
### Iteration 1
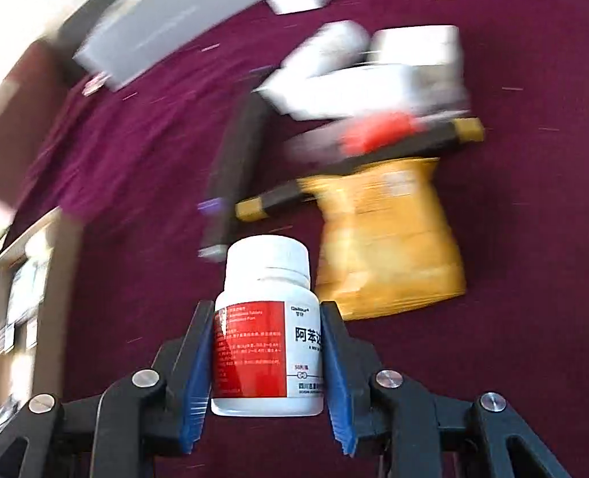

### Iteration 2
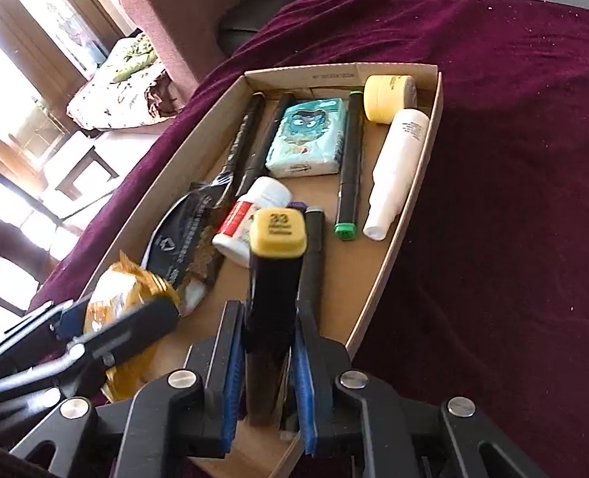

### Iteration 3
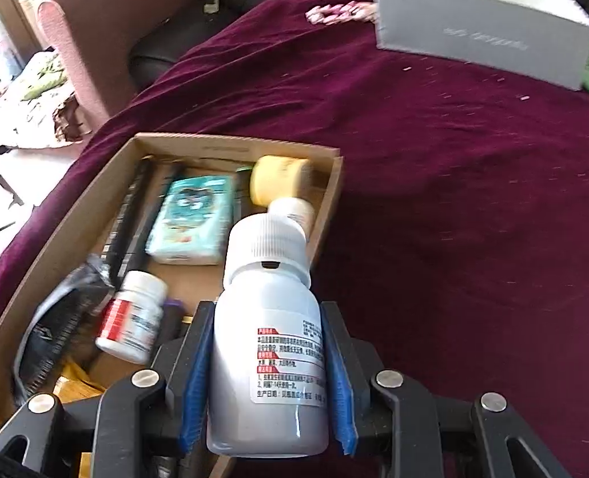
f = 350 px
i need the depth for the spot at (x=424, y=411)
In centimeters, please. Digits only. 6.7
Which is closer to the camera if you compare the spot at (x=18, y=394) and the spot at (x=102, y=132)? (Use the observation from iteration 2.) spot at (x=18, y=394)
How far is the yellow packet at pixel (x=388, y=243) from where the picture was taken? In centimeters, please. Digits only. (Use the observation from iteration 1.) 15.4
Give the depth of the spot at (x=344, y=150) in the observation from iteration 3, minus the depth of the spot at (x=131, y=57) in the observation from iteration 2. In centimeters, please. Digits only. -154.0
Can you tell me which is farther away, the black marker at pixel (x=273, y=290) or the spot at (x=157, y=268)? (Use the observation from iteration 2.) spot at (x=157, y=268)
